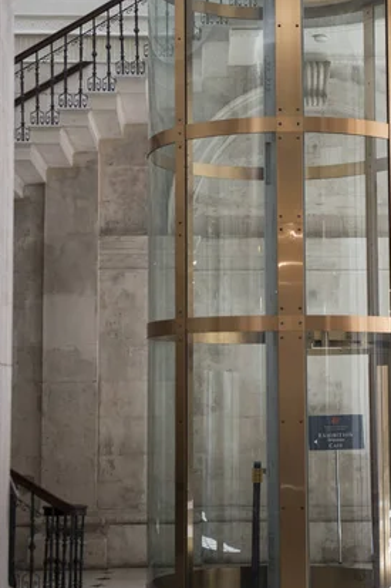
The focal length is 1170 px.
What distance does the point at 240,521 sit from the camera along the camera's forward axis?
9283mm

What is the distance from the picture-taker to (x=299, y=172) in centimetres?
945

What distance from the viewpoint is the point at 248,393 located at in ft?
30.7

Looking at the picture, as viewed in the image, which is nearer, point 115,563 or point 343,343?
point 343,343

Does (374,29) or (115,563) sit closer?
(374,29)

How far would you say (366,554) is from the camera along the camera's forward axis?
9.30 m

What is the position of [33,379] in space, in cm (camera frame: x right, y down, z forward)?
(-187, 98, 1363)

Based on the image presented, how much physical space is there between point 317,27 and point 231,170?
4.61 feet

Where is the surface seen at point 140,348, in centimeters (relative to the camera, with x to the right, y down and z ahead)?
(-64, 63, 1370)

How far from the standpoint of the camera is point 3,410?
22.2 feet

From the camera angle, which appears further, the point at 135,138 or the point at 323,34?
the point at 135,138

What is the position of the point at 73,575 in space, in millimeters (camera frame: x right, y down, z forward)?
(-1108, 2554, 10762)

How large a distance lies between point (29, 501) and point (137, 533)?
131 centimetres

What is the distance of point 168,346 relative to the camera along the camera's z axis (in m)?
9.78

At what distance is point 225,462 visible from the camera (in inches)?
368

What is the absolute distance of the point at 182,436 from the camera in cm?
955

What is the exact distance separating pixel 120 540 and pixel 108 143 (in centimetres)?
462

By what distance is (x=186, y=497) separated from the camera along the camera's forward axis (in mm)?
9470

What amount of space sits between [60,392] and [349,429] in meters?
5.02

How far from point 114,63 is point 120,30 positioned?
843mm

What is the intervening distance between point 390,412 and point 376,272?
3.75 ft
